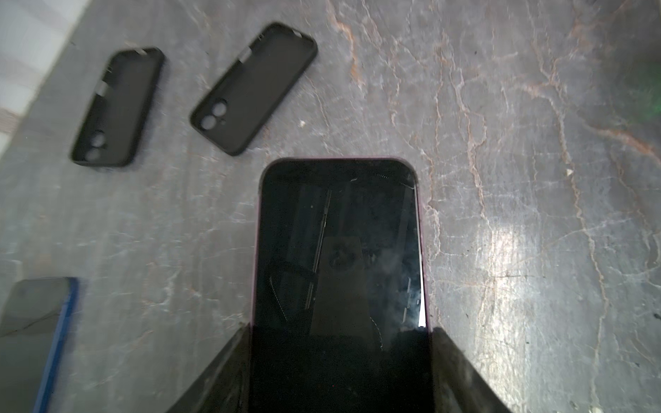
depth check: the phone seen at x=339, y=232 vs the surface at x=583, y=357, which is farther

surface at x=583, y=357

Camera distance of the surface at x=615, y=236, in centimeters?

16.2

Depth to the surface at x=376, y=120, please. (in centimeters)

22.5

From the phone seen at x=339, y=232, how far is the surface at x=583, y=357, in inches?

7.6

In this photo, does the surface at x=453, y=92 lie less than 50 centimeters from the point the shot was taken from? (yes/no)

yes

